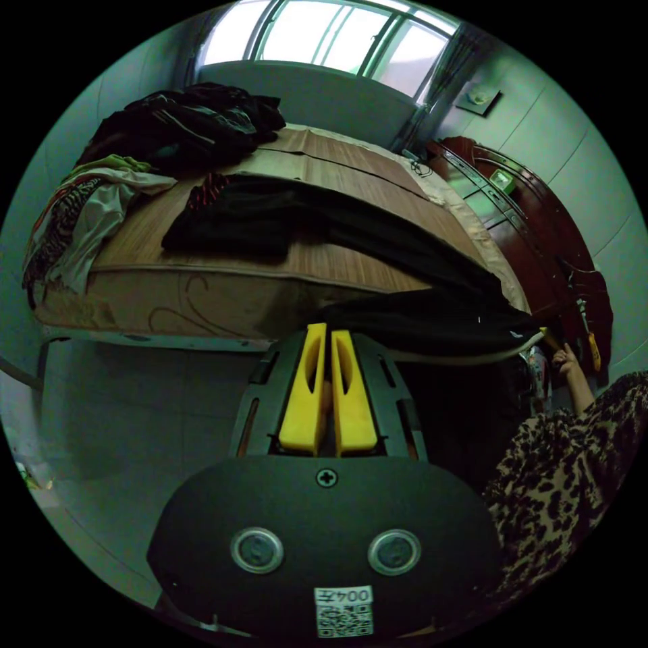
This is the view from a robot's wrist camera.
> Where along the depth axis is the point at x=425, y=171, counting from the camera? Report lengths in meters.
The camera is 1.390 m from the point at x=425, y=171.
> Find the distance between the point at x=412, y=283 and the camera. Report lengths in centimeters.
Roughly 53.4 cm.
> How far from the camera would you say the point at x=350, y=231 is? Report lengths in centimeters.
About 53.4 cm.
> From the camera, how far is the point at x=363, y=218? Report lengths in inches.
It's 22.7 in away.
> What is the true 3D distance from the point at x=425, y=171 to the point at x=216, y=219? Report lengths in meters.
Roughly 2.122 m in a straight line.
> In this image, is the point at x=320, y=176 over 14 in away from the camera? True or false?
True
